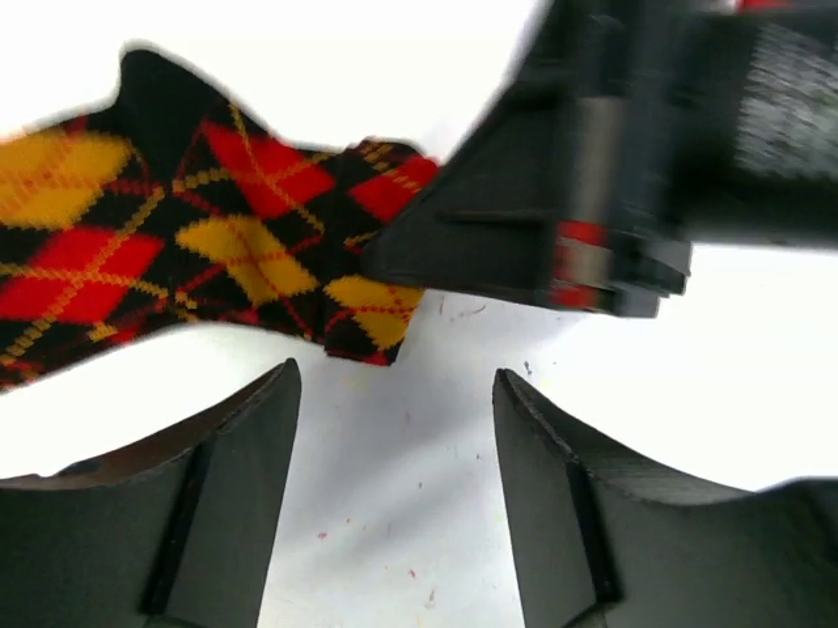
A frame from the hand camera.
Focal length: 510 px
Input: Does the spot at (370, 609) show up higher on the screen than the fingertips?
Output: No.
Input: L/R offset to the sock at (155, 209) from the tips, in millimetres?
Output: For the sock at (155, 209): 90 millimetres to the left.
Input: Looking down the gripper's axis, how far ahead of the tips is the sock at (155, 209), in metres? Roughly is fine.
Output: 0.07 metres ahead.
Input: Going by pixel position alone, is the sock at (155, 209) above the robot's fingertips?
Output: Yes.
